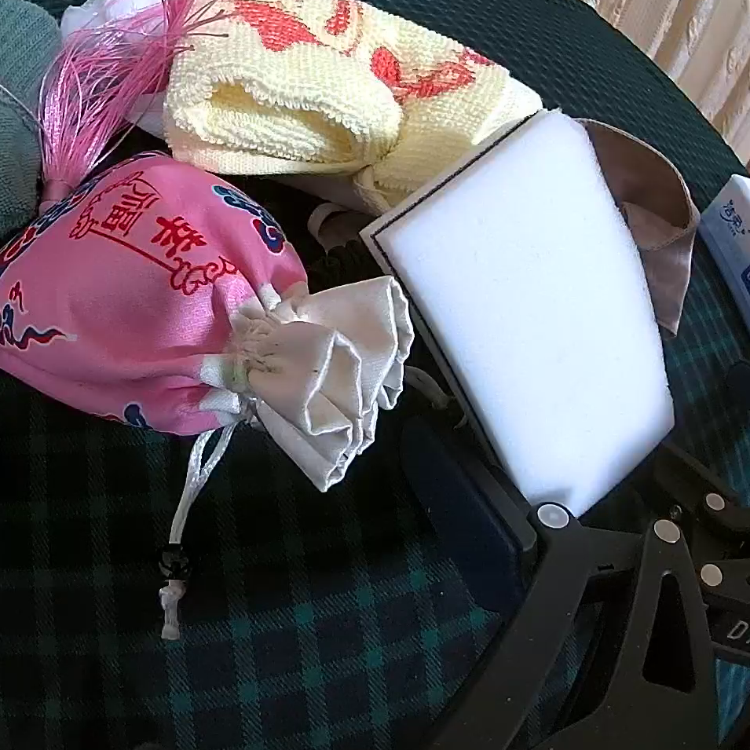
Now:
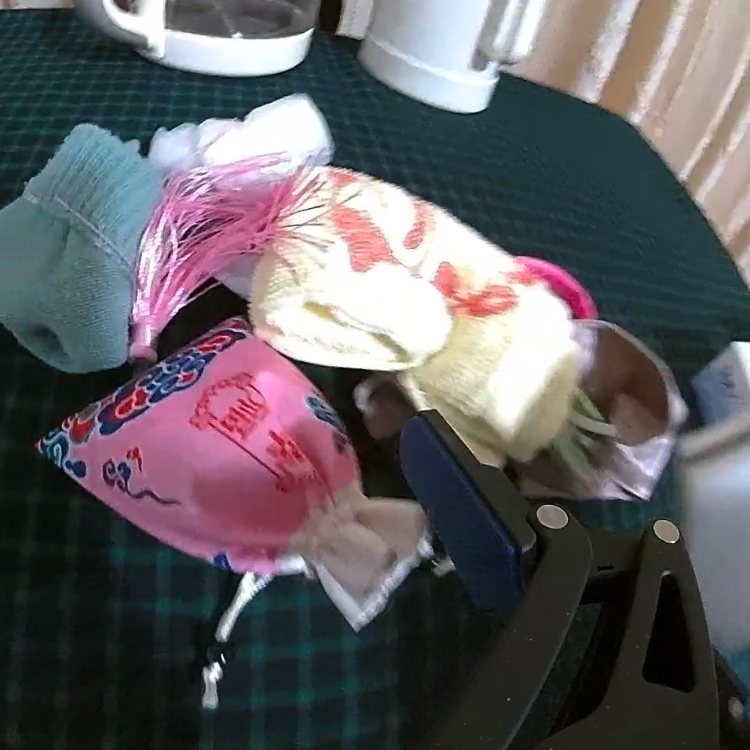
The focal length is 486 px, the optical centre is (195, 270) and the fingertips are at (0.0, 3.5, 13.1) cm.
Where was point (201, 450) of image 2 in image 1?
[79, 261]
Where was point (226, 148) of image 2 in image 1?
[131, 2]
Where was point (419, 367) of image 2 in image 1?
[375, 164]
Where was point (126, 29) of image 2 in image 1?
out of view
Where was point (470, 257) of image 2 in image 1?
[411, 41]
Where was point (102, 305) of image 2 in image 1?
[1, 156]
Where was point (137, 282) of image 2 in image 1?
[42, 134]
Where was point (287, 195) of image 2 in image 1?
[186, 1]
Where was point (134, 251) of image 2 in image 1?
[35, 99]
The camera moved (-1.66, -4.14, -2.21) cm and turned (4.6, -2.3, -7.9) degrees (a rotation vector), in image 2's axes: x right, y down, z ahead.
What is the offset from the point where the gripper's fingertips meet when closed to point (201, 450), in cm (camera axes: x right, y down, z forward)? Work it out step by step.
Same point in image 1: (79, 261)
Lens distortion: small
Corrected for the turn = (79, 261) rotated by (-4.6, 2.3, 7.9) degrees = (99, 285)
Disparity in y = 285 − 450 = -165 px
Pixels from centre = 285 − 270 = 15 px
Depth = (focal length × move down − pixels from centre × move ahead) ÷ disparity = (486 × (-4.14) − 15 × (-2.21)) ÷ (-165) = (-2012.04 − (-33.15)) ÷ (-165) = -1978.89 ÷ (-165) = 12.0 cm
Right of the camera ≈ 0.2 cm
Down from the camera ≈ 4.7 cm
Offset = (right, down, depth) − fingertips = (0.2, 4.7, 12.0) − (0.0, 3.5, 13.1) = (0.2, 1.2, -1.1) cm
Would the fingertips close on that exact spot? yes
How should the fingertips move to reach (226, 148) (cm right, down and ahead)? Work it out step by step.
Same point in image 1: (131, 2)
Lens distortion: too large to triangulate
Estimated depth ≈ 20.0 cm
Right of the camera = (x − centre x) × depth ÷ focal length = (226 − 195) × 20.0 ÷ 486 = 1.3 cm
Down from the camera = (y − centre y) × depth ÷ focal length = (148 − 270) × 20.0 ÷ 486 = -5.0 cm
Offset = (right, down, depth) − fingertips = (1.3, -5.0, 20.0) − (0.0, 3.5, 13.1) = (1.3, -8.5, 6.9) cm
Would the fingertips close on that exact spot? no
